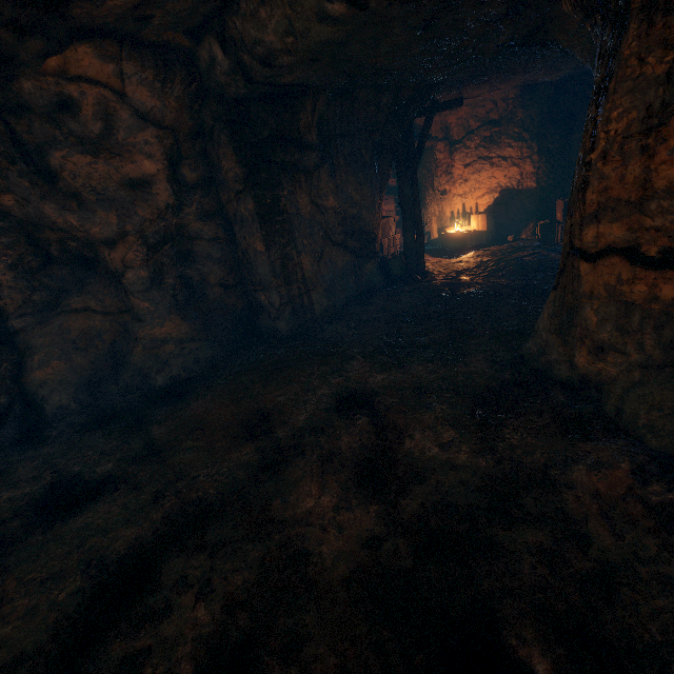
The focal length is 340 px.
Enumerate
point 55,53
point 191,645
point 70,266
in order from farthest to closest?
point 70,266 → point 55,53 → point 191,645

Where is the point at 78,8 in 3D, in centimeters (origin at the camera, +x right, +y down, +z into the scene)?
(-290, -368, 378)

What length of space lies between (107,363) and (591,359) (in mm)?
7684

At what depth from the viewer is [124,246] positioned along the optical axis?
5.87 m

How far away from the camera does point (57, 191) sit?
5375 millimetres

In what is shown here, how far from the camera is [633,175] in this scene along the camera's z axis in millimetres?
2807

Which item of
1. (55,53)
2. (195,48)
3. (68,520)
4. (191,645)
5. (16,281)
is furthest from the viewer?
(16,281)

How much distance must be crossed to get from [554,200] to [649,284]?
10221 mm

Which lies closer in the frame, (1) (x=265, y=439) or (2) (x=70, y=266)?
(1) (x=265, y=439)

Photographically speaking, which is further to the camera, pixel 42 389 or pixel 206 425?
pixel 42 389

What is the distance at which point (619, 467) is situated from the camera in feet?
9.61

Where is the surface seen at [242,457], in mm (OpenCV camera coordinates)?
(-1113, 1424, 3980)

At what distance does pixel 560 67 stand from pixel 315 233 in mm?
7343

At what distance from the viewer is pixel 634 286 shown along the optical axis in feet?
10.1

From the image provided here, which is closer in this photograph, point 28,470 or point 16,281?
point 28,470

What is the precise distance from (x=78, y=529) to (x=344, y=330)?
5055mm

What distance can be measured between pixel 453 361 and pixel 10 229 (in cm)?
741

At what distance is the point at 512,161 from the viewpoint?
11.4 meters

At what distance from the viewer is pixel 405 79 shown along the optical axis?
21.4ft

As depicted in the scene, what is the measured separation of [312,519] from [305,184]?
248 inches

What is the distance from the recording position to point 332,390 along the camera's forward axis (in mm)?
4887

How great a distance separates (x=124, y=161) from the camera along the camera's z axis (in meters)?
5.67

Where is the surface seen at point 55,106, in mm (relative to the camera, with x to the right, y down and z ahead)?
(-4010, -3275, 4797)
